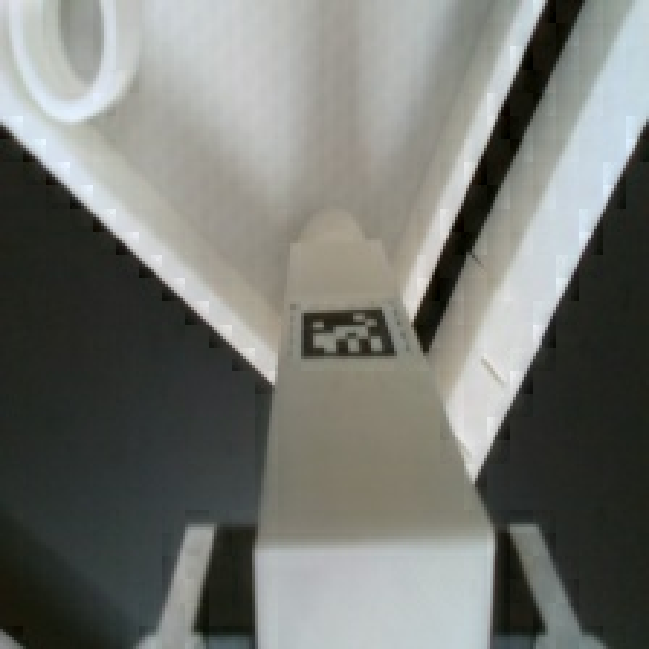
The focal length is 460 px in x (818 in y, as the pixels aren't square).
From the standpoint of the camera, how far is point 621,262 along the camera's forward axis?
197mm

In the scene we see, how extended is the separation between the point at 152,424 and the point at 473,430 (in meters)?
0.135

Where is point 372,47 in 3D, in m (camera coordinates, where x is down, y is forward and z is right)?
(-0.058, 0.173, 0.016)

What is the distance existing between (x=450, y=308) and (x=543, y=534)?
8.4cm

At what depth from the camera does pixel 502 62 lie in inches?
6.26

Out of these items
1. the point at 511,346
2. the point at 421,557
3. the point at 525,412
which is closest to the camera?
the point at 421,557

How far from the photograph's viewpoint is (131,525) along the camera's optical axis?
0.688 feet

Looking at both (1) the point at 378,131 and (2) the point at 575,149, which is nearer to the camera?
(2) the point at 575,149

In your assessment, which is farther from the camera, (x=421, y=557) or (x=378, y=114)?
(x=378, y=114)

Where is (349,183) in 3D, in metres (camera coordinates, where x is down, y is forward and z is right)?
(-0.030, 0.182, 0.008)

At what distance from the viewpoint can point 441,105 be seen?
0.178 metres

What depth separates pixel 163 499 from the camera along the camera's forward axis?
0.208 metres

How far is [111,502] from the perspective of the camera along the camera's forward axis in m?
0.207

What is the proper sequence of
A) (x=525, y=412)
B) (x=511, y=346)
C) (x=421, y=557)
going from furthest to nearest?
1. (x=525, y=412)
2. (x=511, y=346)
3. (x=421, y=557)

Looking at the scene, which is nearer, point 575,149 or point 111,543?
point 575,149

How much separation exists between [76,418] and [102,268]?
4.2cm

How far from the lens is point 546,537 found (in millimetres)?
220

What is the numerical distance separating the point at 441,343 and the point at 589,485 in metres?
0.089

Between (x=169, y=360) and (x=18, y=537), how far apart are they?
0.286 feet

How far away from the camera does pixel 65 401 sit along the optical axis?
197mm

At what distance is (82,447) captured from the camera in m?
0.201

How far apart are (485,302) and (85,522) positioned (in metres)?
0.181

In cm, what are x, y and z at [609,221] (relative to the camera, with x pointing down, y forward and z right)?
(-2.3, 19.3, 11.8)
